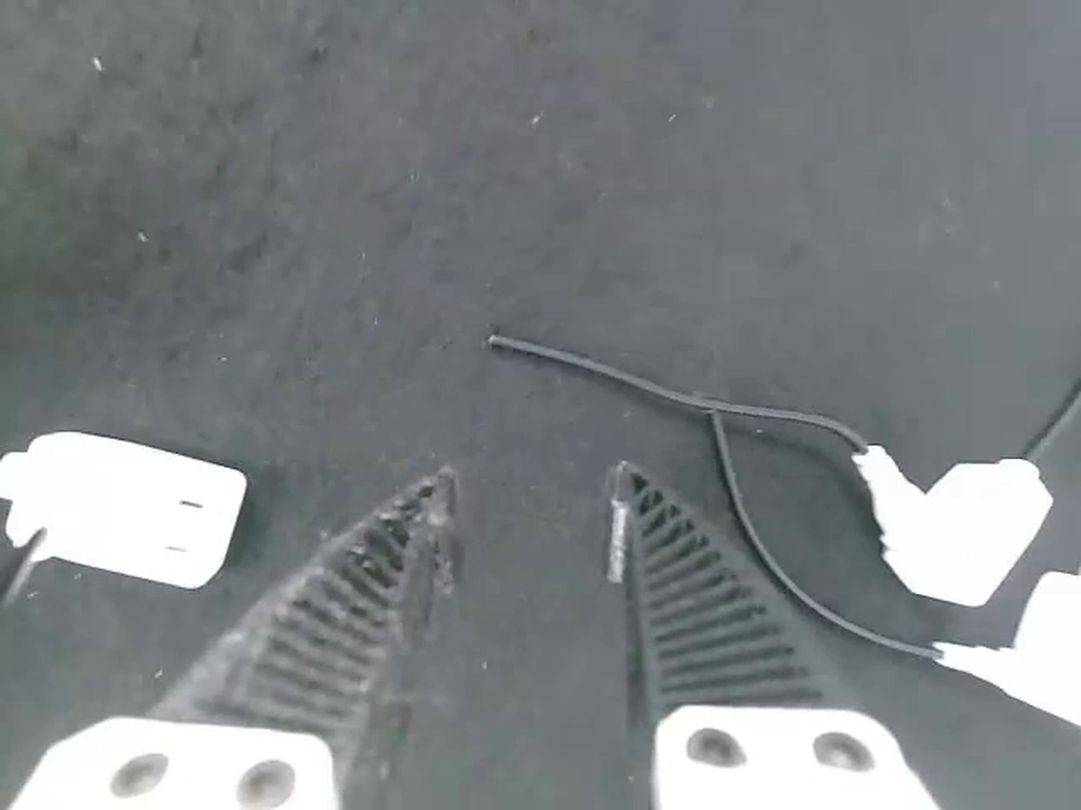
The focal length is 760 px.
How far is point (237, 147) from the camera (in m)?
0.209
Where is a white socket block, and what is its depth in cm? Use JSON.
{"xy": [119, 508], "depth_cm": 19.8}
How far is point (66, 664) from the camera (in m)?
0.198
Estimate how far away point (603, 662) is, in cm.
23.3
